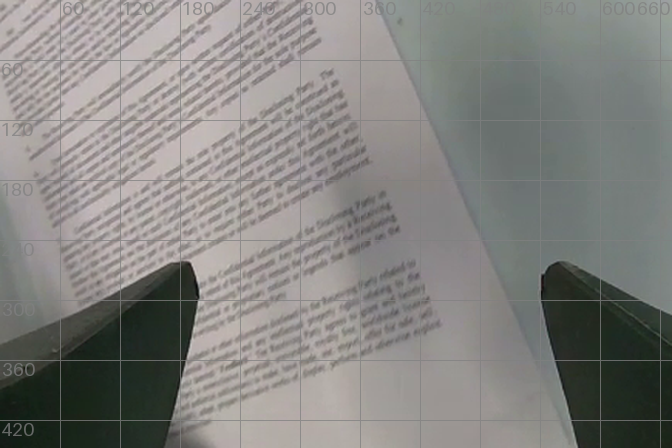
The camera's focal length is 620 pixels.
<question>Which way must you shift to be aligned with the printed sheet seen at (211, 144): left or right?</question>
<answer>left</answer>
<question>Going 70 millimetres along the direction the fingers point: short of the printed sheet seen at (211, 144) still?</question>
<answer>yep</answer>
